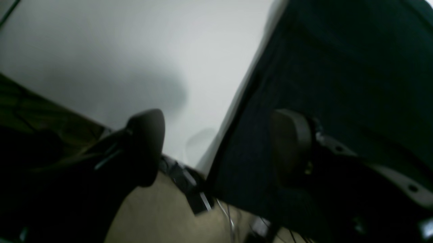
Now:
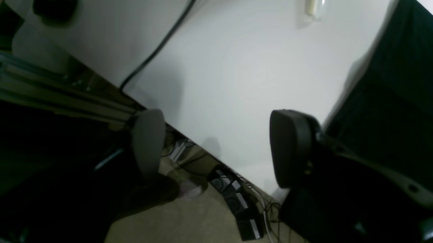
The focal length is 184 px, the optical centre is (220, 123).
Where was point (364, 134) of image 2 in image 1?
[286, 81]
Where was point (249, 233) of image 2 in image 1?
[200, 206]
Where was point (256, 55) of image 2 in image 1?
out of view
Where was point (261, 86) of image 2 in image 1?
[173, 35]
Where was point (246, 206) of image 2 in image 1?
[194, 183]
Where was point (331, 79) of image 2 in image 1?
[250, 23]
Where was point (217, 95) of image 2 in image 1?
[115, 50]
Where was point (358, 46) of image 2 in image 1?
out of view
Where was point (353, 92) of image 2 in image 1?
[272, 37]
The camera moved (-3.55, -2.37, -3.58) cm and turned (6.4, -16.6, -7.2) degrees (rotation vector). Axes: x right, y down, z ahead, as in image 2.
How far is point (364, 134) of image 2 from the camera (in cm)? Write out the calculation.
Match in image 1: (286, 81)
Lens distortion: small
Without the rotation = (286, 81) rotated by (-6.4, 16.6, 7.2) degrees = (358, 111)
Parallax in y = 111 - 134 = -23 px
Pixels from centre = 111 - 123 = -12 px
Depth = (focal length * move down - pixels from centre * move ahead) / parallax = (184 * (-2.37) - (-12) * (-3.58)) / (-23) = (-436.08 - 42.96) / (-23) = -479.04 / (-23) = 20.8 cm
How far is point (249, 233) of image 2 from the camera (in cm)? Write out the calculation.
Match in image 1: (200, 206)
Lens distortion: small
Without the rotation = (200, 206) rotated by (-6.4, 16.6, 7.2) degrees = (242, 232)
Parallax in x = 242 - 249 = -7 px, too small to triangulate
Depth by eye ≈ 86.0 cm
